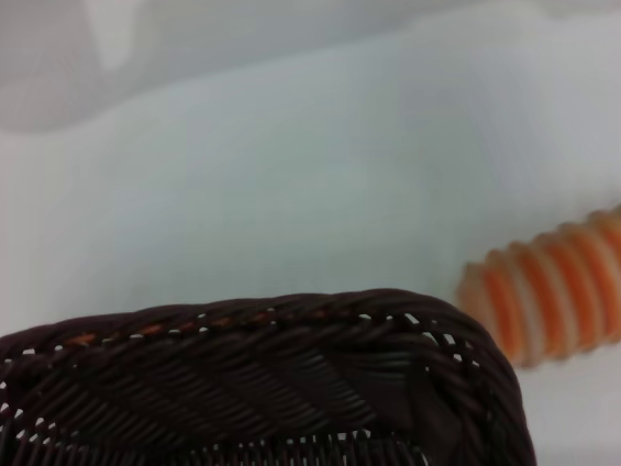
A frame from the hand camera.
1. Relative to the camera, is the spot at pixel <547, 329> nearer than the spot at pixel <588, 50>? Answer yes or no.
yes
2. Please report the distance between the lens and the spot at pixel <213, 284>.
33.5 centimeters
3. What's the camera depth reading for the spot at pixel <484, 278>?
33.3 centimeters
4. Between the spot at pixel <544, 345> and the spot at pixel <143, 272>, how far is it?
20.2 centimeters
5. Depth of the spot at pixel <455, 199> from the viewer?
36.5 centimeters
